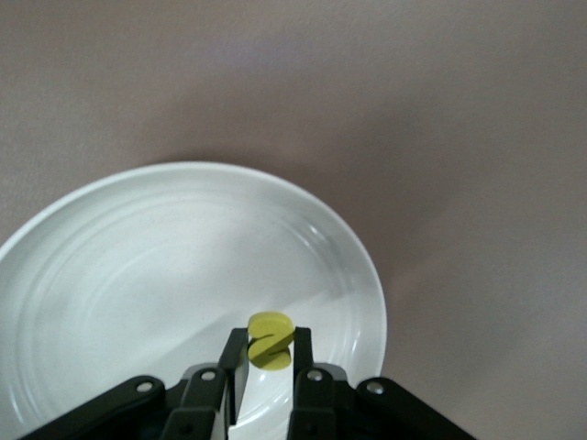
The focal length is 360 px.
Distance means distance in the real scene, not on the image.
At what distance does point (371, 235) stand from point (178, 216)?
11.0 centimetres

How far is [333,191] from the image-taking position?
7.82 inches

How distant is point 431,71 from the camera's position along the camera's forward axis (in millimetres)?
199

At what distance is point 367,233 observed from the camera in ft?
0.688

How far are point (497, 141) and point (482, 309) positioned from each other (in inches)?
4.51

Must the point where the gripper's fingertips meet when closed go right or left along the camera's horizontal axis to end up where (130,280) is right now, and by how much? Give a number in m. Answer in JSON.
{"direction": "left", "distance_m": 0.071}

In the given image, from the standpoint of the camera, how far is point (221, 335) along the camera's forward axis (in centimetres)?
19.5

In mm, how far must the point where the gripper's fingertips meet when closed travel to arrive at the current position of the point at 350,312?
58

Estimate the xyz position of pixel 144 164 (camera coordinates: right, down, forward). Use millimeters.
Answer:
(-73, -27, 170)

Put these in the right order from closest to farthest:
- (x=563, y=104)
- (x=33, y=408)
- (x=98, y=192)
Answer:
(x=98, y=192)
(x=33, y=408)
(x=563, y=104)

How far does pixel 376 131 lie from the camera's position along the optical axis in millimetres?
198

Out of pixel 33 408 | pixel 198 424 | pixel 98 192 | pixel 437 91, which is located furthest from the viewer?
pixel 437 91

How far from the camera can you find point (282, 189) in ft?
0.558

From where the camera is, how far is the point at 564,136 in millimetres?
233

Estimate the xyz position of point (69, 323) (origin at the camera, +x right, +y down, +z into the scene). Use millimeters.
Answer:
(-110, 49, 170)

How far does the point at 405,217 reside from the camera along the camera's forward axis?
0.214 metres

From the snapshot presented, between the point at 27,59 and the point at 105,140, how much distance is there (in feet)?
0.142

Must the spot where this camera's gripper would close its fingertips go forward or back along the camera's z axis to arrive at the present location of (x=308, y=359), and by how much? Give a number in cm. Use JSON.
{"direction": "back", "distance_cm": 3.3}

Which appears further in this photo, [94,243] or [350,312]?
[350,312]

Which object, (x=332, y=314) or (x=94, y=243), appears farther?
(x=332, y=314)

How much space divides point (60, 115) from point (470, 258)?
24.5 cm

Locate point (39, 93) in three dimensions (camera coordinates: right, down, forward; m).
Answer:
(-0.112, -0.056, 0.153)

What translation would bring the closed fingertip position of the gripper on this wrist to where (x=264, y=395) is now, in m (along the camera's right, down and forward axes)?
(-0.008, 0.044, 0.047)

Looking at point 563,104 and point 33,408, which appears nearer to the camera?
point 33,408

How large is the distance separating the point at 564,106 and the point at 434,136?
0.321 ft

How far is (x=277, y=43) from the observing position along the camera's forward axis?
17.4 centimetres

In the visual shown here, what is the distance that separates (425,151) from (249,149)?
0.104 m
